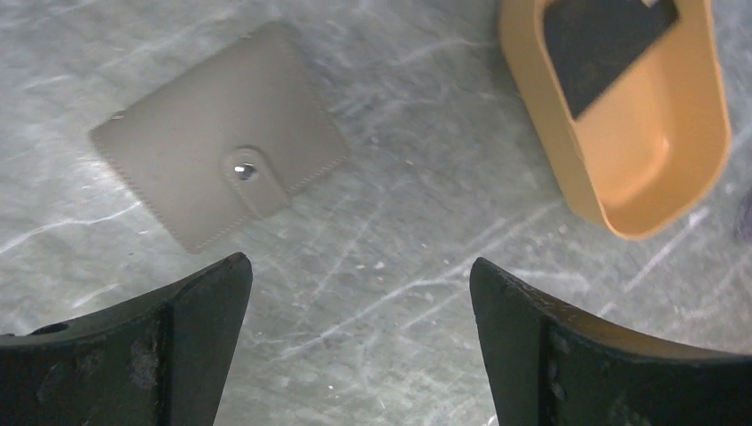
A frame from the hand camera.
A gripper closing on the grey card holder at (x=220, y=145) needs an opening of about 10.5cm.
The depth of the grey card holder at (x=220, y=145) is 19.7cm.
